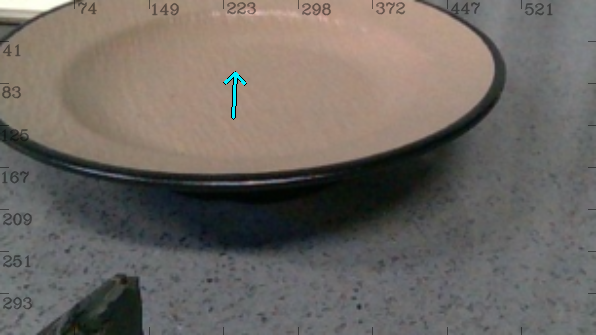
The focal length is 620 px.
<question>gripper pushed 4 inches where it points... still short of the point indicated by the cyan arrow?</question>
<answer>yes</answer>
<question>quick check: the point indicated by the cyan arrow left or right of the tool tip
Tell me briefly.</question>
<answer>Looks like left.</answer>
